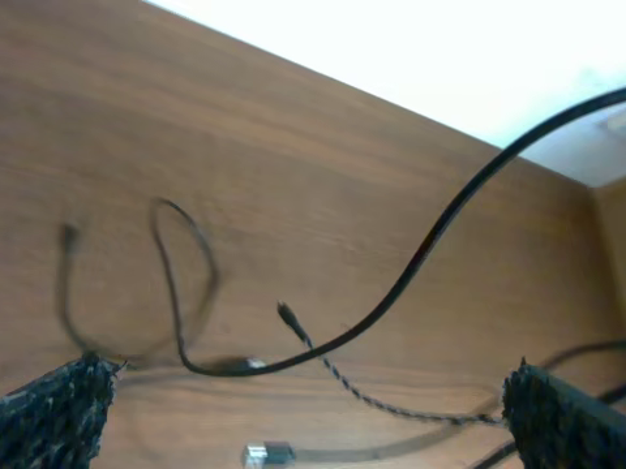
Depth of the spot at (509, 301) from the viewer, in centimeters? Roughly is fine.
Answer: I'd estimate 64 cm.
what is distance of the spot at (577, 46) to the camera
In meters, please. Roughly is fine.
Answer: Its depth is about 0.55 m.
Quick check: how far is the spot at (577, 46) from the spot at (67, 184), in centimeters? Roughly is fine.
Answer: It's about 62 cm.
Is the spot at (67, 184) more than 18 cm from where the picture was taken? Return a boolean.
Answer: true
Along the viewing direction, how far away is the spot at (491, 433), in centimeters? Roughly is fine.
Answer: About 54 cm from the camera.
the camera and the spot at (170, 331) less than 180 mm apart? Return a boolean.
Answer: false
